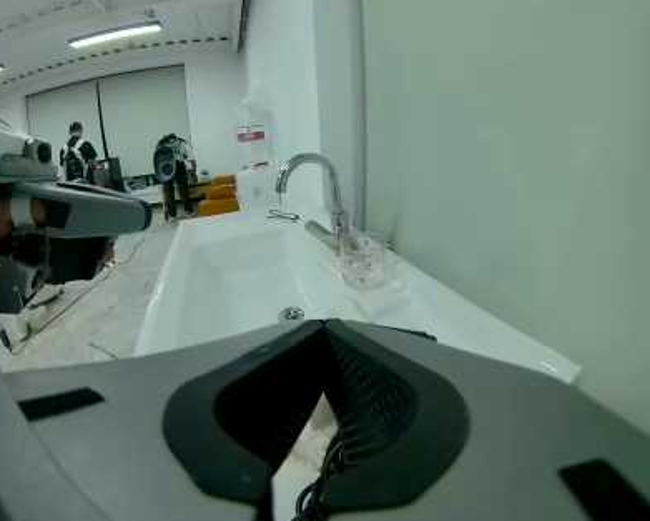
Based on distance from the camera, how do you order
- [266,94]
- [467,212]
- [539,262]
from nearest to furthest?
[539,262], [467,212], [266,94]

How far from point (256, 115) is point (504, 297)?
5.805ft

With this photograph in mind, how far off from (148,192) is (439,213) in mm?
5124

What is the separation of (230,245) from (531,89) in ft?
2.85

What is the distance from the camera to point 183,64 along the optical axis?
10.897 ft

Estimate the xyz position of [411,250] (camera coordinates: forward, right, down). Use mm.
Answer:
(682, 240, -22)

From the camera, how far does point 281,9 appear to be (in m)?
0.81

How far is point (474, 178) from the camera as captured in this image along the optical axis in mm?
420

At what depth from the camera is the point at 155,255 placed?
2.59 meters

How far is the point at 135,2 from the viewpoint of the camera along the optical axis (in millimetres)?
1448

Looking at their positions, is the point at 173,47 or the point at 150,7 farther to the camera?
the point at 173,47

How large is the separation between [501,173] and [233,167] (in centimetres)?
476.6

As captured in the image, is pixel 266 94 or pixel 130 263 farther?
pixel 130 263

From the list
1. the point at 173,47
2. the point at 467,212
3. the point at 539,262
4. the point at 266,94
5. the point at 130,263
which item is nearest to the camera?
the point at 539,262

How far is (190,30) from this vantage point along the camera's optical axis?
2.70 meters

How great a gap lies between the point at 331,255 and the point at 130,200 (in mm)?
510

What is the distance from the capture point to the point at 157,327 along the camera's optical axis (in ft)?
1.29

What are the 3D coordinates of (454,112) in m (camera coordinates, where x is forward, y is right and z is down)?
(0.406, 0.264, -0.285)

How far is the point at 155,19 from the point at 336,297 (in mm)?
4402

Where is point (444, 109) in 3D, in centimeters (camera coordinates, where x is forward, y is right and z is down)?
(42.6, 25.4, -30.5)

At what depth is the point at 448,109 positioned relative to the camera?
41.8 cm

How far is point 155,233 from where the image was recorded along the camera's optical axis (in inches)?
124.71

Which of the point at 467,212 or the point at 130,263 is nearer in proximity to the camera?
the point at 467,212
